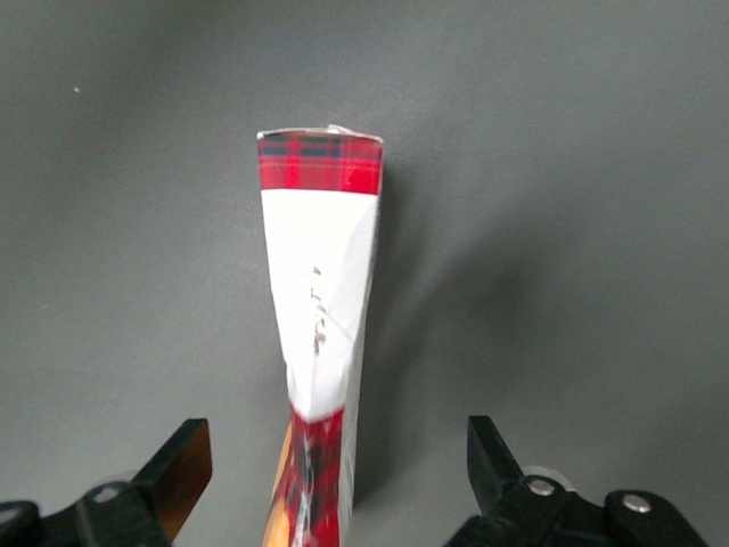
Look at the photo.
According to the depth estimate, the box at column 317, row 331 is 150 millimeters from the camera.
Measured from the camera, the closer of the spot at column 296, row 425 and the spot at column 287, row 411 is the spot at column 296, row 425.
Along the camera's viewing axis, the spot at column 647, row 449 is 252 millimeters out.
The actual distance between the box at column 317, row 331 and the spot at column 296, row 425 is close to 38 millimeters.
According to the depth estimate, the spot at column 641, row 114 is 224 millimeters from the camera.
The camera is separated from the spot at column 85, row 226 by 254 millimeters.
